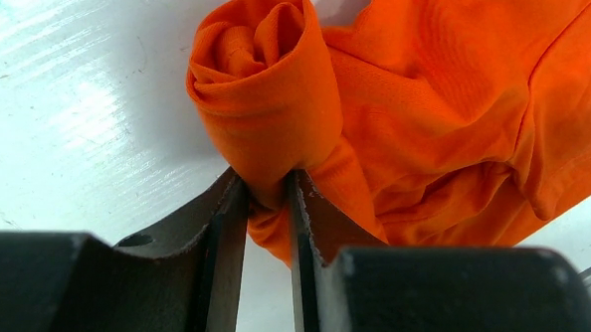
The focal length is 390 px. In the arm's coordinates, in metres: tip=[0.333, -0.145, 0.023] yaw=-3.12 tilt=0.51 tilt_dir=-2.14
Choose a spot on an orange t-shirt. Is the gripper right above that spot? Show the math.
Orange t-shirt: at (443, 116)
Spot straight below the gripper: (268, 170)
Gap right in the picture ≈ 0.071 m
Gap up in the picture ≈ 0.015 m
Picture right, in the arm's axes = (cos(yaw), sin(yaw)) = (cos(-3.12), sin(-3.12)) = (-1.000, -0.022)
Picture up, in the arm's axes = (-sin(yaw), cos(yaw)) = (0.022, -1.000)
Move = gap right · picture right + gap up · picture up = 0.071 · (-1.000, -0.022) + 0.015 · (0.022, -1.000) = (-0.071, -0.017) m
New position = tip + move = (0.333, -0.145) + (-0.071, -0.017) = (0.262, -0.162) m
Length of the move = √((-0.071)² + (-0.017)²) = 0.073 m
Lined up (within 0.02 m)? 0.073 ≥ 0.02, so no
